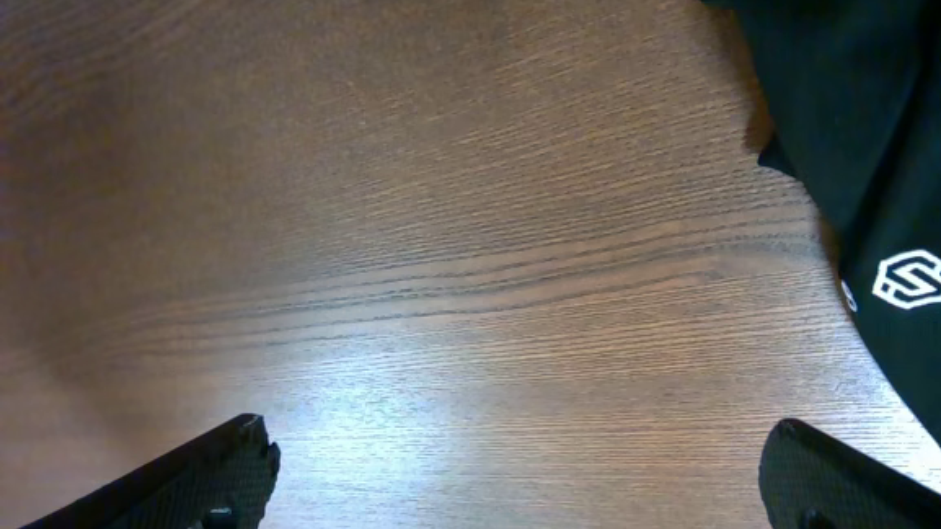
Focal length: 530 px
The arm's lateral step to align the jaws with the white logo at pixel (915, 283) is 0.13 meters to the right.
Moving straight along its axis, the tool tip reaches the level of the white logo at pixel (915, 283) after 0.08 meters.
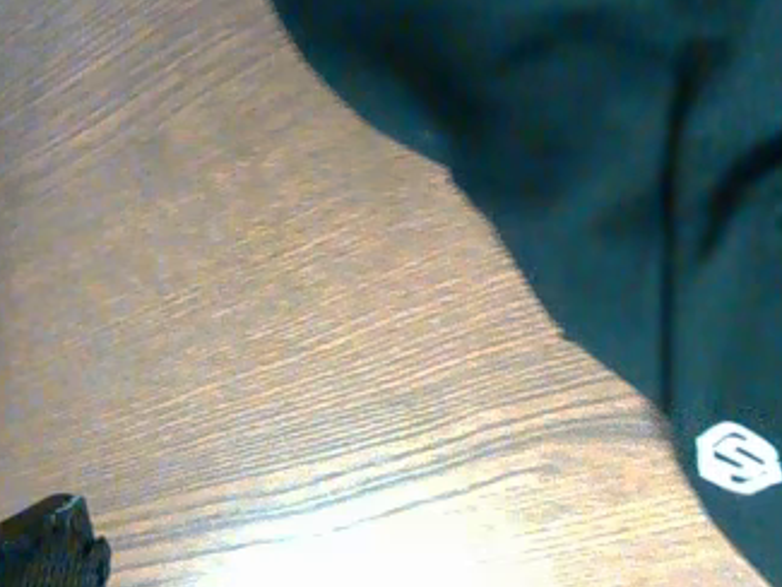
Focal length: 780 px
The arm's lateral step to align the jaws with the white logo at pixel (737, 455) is 0.08 meters to the right.
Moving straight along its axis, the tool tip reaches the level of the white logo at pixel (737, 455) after 0.11 meters.
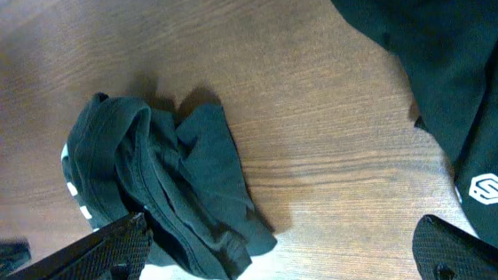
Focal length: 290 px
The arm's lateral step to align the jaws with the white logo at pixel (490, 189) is 0.14 meters to the right.
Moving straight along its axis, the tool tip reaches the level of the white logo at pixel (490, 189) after 0.09 meters.
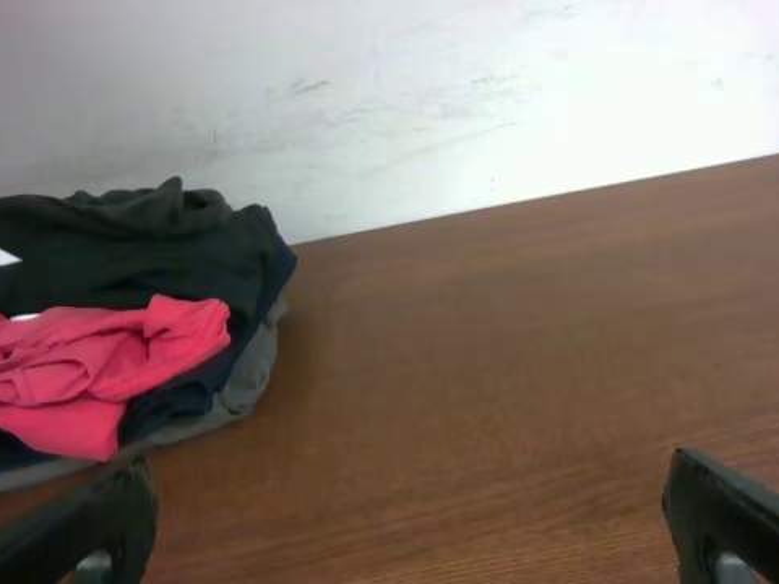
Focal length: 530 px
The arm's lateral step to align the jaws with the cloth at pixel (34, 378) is 0.21 meters to the left.
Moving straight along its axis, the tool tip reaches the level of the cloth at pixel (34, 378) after 0.17 meters.
